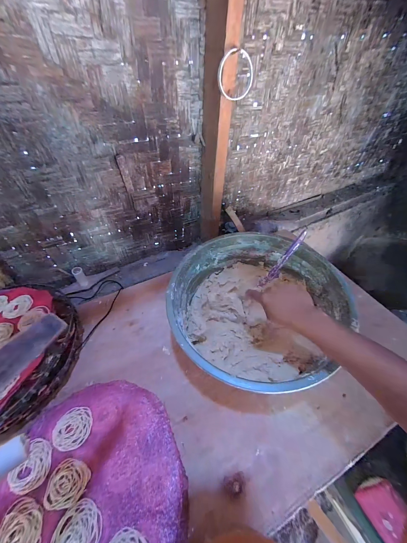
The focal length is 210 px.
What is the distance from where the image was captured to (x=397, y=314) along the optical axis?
1245 mm

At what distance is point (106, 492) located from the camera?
15.77 inches

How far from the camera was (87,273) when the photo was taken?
2.737ft

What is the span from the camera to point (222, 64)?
0.478 metres

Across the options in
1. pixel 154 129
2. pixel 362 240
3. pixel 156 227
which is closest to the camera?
pixel 154 129

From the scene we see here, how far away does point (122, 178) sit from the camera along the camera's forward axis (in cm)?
66.1

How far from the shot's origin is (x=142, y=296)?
2.287 feet

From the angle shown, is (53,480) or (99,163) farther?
(99,163)

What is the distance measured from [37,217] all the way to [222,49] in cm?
66.0

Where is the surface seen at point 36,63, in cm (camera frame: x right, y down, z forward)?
(-33.7, -41.8, 42.8)

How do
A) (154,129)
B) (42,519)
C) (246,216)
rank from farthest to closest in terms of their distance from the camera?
(246,216) → (154,129) → (42,519)

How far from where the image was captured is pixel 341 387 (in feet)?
1.661

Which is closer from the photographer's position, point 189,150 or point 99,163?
point 99,163

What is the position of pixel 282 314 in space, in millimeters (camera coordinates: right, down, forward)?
(149, 82, 402)

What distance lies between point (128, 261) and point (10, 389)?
21.28 inches

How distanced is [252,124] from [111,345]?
0.835 meters

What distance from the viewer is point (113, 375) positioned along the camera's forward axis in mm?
541

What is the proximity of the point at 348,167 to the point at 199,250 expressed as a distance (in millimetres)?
1125

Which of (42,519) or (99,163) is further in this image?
(99,163)

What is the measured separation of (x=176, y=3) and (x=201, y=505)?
101.4cm

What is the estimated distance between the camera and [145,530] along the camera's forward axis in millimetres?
370

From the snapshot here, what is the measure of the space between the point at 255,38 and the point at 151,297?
78.2 centimetres

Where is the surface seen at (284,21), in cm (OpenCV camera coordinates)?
(22.0, -67.4, 57.4)
